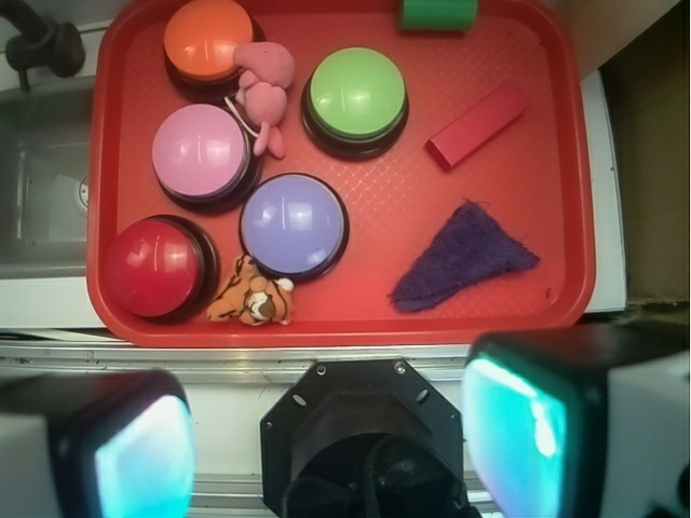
In this image, is pixel (618,218) over 0.53 metres away from the camera? Yes or no?
No
What's the depth to the block located at (475,126), in m? Roughly is fine.
0.28 metres
Find the depth of pixel (146,324). In m, please. Roughly is fine.
0.29 metres
What's the 3D distance the block located at (475,126) to pixel (151,81), in m? Roughly is fine.
0.28 metres
At what distance from the camera does pixel (668,205) appear, in m? Roughly is fine.
0.26 metres
Between pixel (151,81) and pixel (625,39), which is nearer the lens?
Pixel (625,39)
